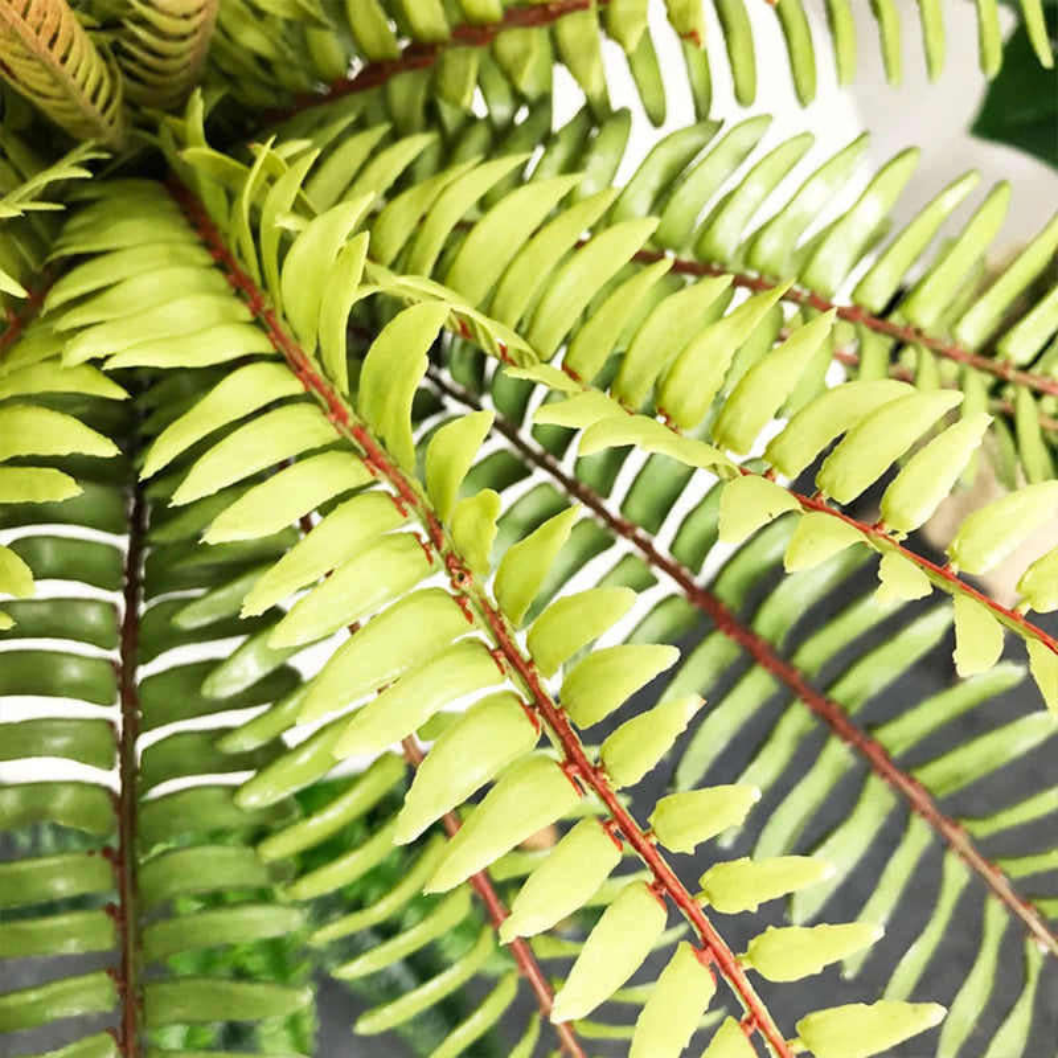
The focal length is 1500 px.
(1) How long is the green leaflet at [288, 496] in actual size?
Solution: approximately 1.5 inches
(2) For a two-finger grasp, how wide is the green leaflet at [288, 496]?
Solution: approximately 0.4 inches
